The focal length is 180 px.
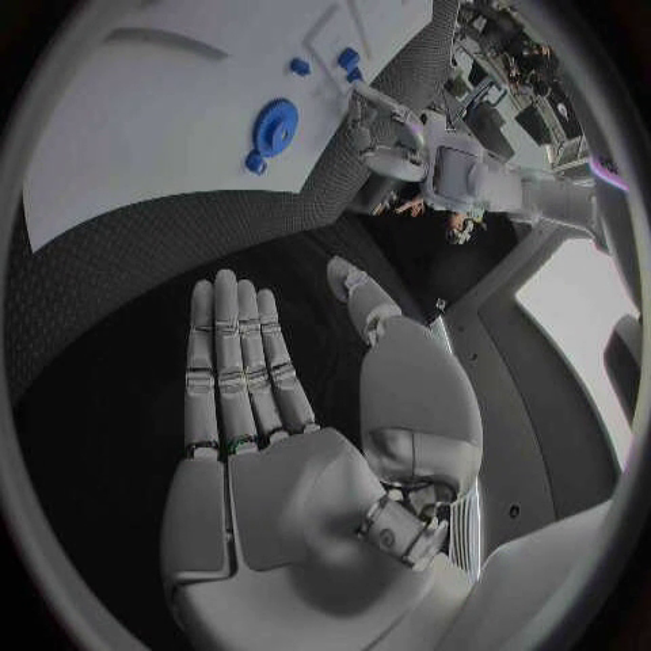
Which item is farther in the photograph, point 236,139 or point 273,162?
point 273,162

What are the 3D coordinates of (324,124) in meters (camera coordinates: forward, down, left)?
(0.221, -0.249, -0.004)

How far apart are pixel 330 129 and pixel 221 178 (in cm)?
19.5

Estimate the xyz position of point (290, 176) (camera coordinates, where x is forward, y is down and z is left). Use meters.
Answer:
(0.273, -0.201, 0.053)

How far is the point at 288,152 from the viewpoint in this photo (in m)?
0.218

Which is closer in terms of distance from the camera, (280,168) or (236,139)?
(236,139)

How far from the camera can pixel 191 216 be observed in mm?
170

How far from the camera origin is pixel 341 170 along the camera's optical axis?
40.3 centimetres

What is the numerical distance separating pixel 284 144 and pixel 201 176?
99 millimetres

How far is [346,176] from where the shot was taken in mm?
460

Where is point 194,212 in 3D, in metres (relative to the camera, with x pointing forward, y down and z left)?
(0.170, -0.105, 0.150)

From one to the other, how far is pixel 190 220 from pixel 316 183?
0.943ft

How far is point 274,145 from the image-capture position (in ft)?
0.545

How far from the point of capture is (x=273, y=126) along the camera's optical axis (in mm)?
149

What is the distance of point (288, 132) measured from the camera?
16.5 centimetres

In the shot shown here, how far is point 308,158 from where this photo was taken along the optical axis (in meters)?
0.265

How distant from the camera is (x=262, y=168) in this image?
0.181m

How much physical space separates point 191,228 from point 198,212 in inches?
0.77

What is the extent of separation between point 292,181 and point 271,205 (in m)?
0.051

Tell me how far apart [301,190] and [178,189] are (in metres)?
0.263
